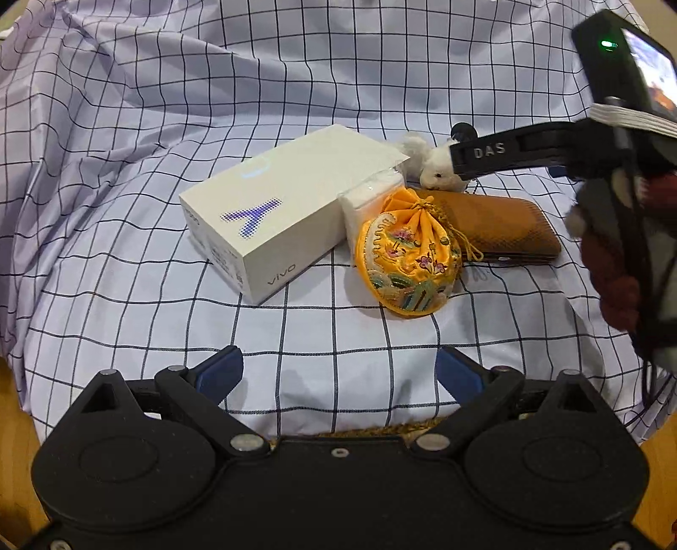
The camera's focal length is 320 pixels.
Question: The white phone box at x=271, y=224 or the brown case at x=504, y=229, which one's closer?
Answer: the white phone box

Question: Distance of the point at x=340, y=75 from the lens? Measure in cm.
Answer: It's roughly 37.2 cm from the lens.

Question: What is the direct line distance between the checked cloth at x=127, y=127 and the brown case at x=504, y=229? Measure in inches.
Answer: 18.5 in or so.

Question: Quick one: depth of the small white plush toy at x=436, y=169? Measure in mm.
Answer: Around 279 mm.

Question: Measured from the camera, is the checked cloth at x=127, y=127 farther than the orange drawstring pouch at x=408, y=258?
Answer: Yes.

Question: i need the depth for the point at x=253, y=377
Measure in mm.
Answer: 183 mm from the camera.

